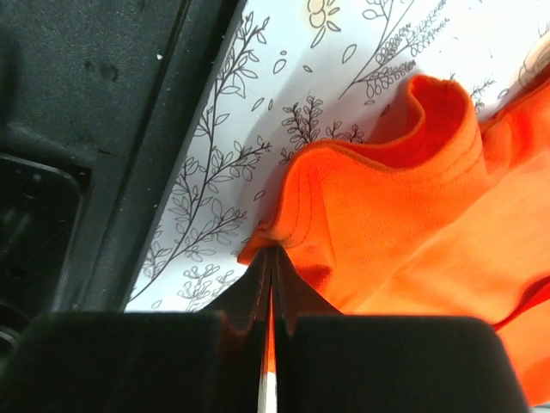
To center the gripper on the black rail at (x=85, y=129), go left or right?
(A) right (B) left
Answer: (B) left
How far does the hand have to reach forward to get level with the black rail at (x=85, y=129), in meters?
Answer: 0.009 m
